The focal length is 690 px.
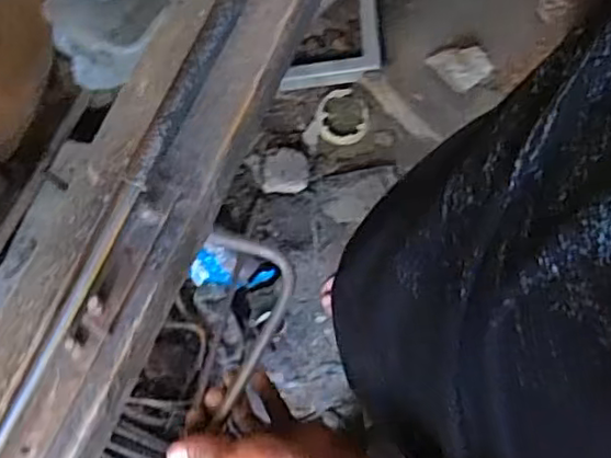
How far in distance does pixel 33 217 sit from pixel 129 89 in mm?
873

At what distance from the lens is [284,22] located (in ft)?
1.95

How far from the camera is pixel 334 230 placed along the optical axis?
139.5 centimetres

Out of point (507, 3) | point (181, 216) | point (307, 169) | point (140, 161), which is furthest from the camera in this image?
point (507, 3)

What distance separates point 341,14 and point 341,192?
0.40 m

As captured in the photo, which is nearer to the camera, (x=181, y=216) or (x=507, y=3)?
(x=181, y=216)

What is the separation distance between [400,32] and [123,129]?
104.3 cm

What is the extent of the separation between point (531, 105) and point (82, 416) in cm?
38.8

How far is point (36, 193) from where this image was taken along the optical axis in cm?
133.5

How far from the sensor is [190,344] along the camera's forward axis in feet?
4.55

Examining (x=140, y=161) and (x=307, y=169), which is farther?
(x=307, y=169)

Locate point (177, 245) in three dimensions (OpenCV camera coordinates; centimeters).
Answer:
(-10.2, 1.4, 54.5)

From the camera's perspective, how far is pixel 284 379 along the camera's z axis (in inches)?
52.23

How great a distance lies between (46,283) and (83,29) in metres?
1.04

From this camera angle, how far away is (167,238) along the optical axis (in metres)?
0.54

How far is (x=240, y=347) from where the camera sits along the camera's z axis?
1344 mm

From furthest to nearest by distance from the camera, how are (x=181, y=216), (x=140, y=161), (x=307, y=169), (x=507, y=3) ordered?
(x=507, y=3) > (x=307, y=169) > (x=181, y=216) > (x=140, y=161)

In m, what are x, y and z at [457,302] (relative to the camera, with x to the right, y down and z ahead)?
(0.076, 0.037, 0.349)

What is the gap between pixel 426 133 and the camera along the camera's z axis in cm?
144.4

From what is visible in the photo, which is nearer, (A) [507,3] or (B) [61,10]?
(B) [61,10]

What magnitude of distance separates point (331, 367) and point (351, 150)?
1.465 ft

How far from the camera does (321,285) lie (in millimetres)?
1368

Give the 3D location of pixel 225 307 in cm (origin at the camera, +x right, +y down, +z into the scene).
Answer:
(-15.9, 15.6, 136.2)
